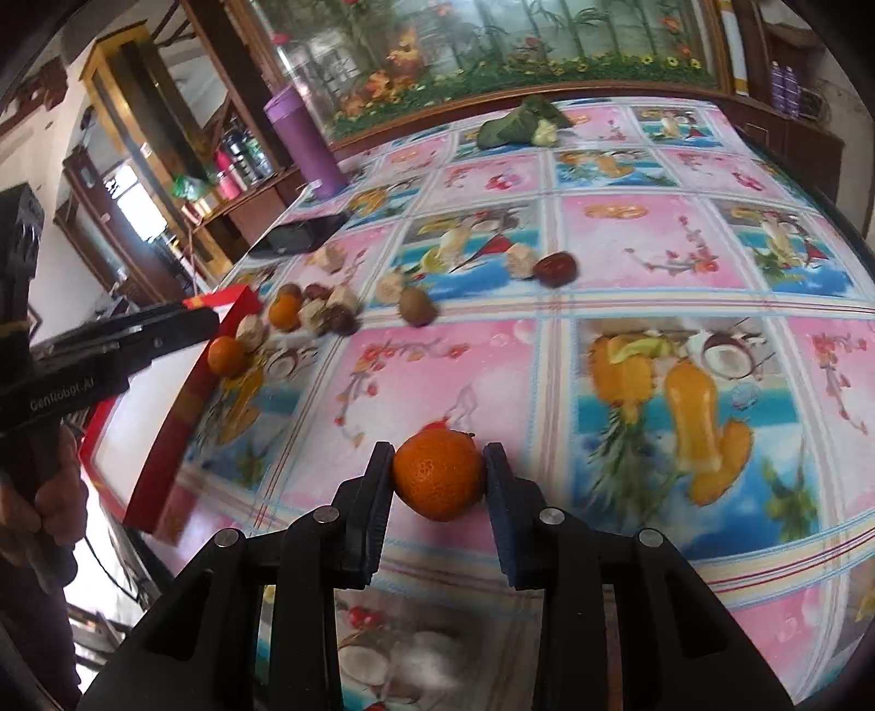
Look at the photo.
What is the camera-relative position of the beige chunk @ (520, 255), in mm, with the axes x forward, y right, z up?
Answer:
(193, 52, 67)
